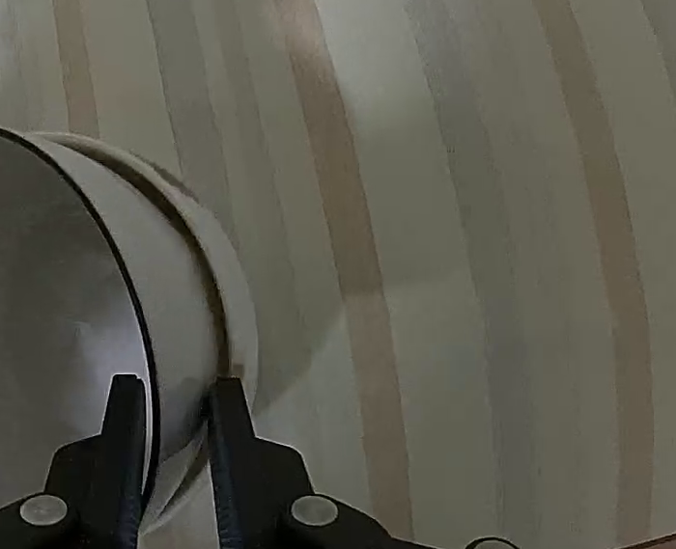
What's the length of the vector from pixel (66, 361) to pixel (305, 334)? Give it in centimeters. 8.2
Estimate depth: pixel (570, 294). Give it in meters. 0.194
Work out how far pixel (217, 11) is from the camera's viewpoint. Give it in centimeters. 20.2
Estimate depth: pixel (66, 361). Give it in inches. 6.5
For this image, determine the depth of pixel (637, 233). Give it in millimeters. 189
